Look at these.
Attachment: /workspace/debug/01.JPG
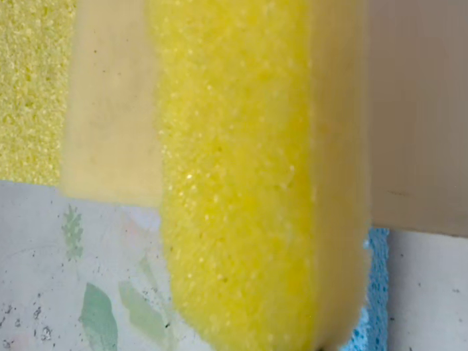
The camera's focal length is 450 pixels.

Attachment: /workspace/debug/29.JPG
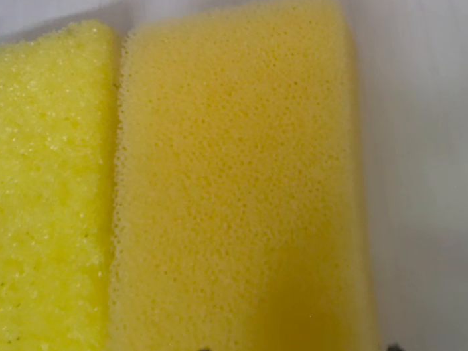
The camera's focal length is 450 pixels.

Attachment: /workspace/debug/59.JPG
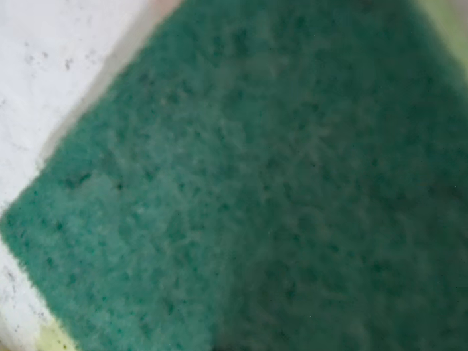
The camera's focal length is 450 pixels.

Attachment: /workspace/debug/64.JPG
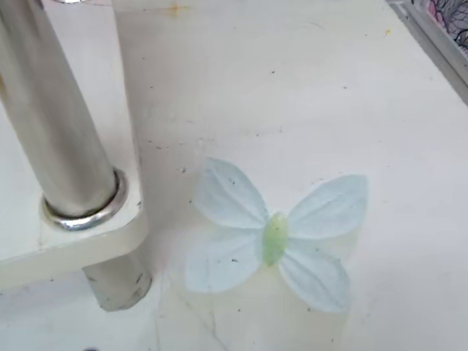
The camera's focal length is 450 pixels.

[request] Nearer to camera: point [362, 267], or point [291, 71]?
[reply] Point [362, 267].
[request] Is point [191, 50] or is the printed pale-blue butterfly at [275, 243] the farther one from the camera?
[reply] Point [191, 50].
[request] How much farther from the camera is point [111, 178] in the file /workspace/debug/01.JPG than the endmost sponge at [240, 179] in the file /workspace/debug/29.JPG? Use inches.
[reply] 2.3 inches.
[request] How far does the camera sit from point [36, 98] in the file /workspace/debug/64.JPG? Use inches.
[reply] Approximately 5.4 inches.
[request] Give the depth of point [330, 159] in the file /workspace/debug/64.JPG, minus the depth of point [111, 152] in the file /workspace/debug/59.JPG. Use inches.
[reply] 7.1 inches.
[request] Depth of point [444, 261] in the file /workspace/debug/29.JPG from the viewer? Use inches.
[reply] Approximately 4.9 inches.
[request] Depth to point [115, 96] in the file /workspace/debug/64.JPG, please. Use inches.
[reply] Approximately 8.8 inches.
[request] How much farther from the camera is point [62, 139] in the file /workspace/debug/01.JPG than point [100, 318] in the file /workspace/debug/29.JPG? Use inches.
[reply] 2.6 inches.
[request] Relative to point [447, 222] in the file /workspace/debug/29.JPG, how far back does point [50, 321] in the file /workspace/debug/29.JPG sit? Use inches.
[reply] Approximately 1.0 inches.
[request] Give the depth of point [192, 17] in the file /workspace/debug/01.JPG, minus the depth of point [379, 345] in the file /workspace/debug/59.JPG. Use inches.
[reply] 0.9 inches.
